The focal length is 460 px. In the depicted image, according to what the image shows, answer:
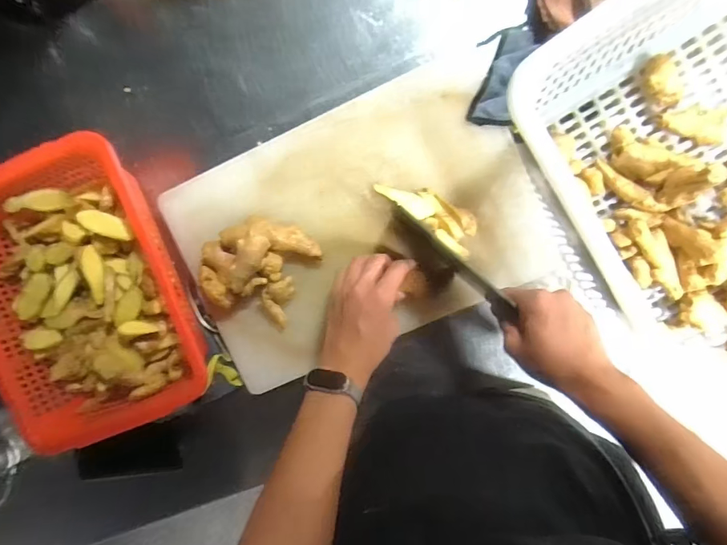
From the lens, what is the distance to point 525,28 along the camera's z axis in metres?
0.561

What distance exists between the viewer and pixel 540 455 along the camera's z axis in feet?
1.487

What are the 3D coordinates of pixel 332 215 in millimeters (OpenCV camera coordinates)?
(-40, -72, 591)

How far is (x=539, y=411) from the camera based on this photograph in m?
0.525

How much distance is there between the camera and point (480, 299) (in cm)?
58.3

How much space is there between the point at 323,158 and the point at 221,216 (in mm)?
152

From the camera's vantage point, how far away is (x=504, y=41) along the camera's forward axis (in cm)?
56.7

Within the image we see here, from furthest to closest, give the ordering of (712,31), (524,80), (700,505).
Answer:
1. (712,31)
2. (524,80)
3. (700,505)

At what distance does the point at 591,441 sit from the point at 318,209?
41.0cm

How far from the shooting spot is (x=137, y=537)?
1.822 m

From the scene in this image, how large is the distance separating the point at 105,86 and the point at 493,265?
57.0 cm

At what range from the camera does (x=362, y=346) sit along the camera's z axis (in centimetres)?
49.5

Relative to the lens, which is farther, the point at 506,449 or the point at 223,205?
the point at 223,205

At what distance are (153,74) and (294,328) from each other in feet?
1.287

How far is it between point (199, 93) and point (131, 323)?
31.5 centimetres

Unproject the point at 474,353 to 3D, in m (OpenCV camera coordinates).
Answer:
(0.153, 0.113, 0.640)

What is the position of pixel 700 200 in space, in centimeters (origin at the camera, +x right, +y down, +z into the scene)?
(42.2, -9.0, 57.7)

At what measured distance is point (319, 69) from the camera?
0.594 m

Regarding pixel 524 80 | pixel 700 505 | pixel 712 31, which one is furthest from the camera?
pixel 712 31

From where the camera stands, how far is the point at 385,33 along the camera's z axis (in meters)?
0.584

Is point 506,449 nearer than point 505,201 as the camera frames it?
Yes

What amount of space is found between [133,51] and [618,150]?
63.5cm
